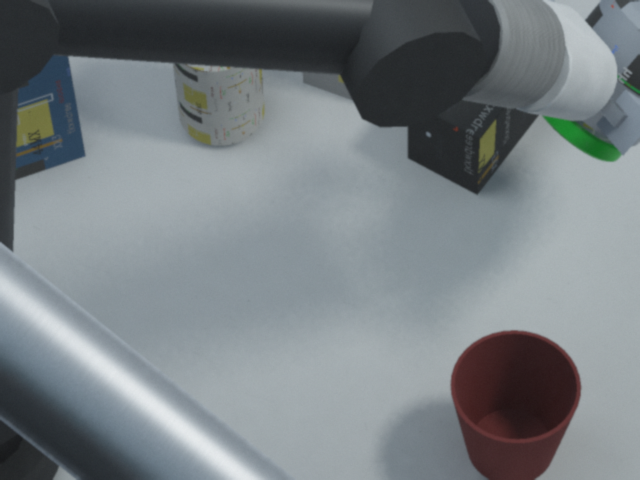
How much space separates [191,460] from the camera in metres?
1.285

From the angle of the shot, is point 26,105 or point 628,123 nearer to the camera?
point 628,123

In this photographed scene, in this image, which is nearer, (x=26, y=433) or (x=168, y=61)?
(x=26, y=433)

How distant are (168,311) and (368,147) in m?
0.213

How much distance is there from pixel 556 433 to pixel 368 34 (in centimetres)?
37.6

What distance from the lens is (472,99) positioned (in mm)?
1579

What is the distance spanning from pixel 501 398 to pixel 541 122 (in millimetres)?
264

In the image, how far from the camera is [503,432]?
1.804 m

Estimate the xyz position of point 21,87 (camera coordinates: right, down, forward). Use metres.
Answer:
(-0.222, -0.113, 1.855)

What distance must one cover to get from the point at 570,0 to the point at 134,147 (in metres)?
0.377

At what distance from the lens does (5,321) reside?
1270mm

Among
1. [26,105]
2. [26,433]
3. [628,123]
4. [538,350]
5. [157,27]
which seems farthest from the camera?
[26,105]

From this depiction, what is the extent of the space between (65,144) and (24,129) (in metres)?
0.046

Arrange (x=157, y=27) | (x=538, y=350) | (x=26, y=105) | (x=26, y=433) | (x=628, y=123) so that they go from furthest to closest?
(x=26, y=105)
(x=538, y=350)
(x=628, y=123)
(x=157, y=27)
(x=26, y=433)

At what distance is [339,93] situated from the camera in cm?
197.8

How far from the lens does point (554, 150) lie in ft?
6.388

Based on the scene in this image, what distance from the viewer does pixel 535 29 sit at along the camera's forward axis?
1.577 m

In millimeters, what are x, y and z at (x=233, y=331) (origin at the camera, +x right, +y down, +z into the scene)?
(-65, 68, 1862)

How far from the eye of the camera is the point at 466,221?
1912 millimetres

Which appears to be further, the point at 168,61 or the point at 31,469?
the point at 31,469

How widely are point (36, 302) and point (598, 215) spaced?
0.728 m

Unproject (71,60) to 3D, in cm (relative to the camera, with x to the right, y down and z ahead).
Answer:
(-20.0, -14.5, 200.7)

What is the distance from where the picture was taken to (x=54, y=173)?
1946 millimetres
